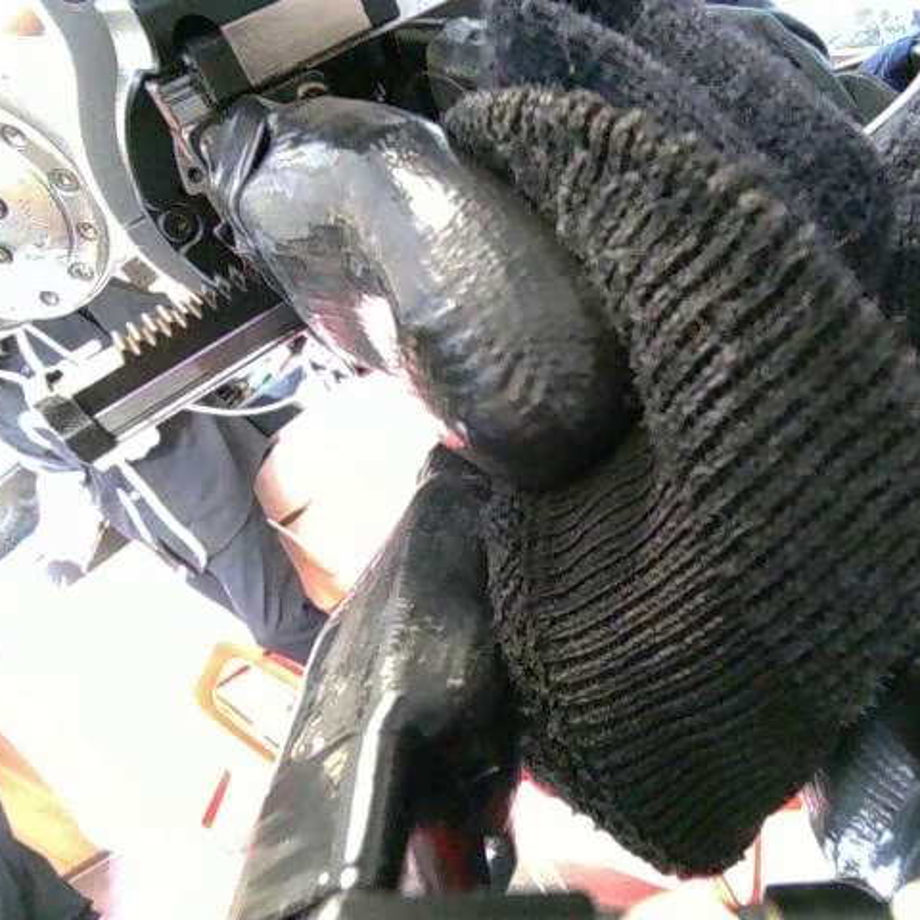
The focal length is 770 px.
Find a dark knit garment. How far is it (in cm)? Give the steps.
Position in the image: (712, 602)
Opposite edges: (708, 146), (770, 809)
Size in the image = √((770 - 708)² + (809 - 146)²) = 666 px
True size ≈ 5.0 cm
Depth = focal length × true size / size in the image = 770 × 5.0 / 666 = 5.8 cm
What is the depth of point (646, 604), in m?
0.055
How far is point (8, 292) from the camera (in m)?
0.168
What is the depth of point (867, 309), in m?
0.052
